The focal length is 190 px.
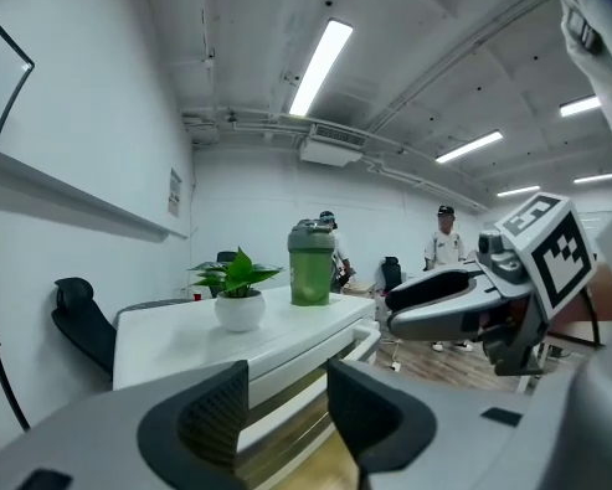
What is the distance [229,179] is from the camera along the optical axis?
9.636 feet

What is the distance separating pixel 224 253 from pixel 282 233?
1.349 meters

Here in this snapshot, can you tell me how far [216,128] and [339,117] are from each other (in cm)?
191.6

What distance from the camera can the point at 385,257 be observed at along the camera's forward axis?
12.560ft

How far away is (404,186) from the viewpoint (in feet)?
13.546

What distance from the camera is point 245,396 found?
7.3cm

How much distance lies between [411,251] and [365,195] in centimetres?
169.0

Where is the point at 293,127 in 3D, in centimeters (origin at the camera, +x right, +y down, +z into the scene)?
(-16.0, -183.1, 269.8)

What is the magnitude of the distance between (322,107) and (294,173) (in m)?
1.182

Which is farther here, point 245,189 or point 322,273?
point 245,189

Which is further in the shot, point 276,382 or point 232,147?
point 232,147

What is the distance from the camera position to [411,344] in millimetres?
2096

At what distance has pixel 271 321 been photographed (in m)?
0.240

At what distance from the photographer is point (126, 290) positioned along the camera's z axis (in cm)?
110.3

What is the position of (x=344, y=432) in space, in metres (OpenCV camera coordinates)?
(0.021, 0.088, 0.063)

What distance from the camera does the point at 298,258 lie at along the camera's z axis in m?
0.317

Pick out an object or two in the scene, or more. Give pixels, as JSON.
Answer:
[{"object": "white handle bar", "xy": [297, 400]}]

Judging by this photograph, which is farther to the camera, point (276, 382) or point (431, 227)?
point (431, 227)
